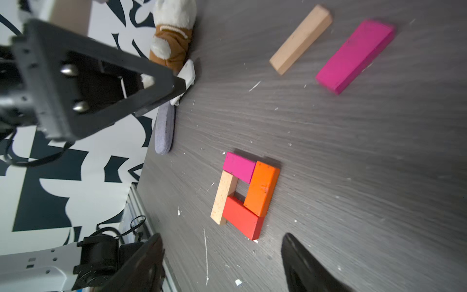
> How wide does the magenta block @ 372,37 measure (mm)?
30 millimeters
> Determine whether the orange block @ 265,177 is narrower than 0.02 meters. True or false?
false
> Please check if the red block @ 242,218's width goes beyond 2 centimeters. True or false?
true
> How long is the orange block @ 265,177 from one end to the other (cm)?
6.0 centimeters
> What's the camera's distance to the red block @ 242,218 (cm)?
22.0 centimeters
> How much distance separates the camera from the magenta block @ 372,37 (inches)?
5.8 inches
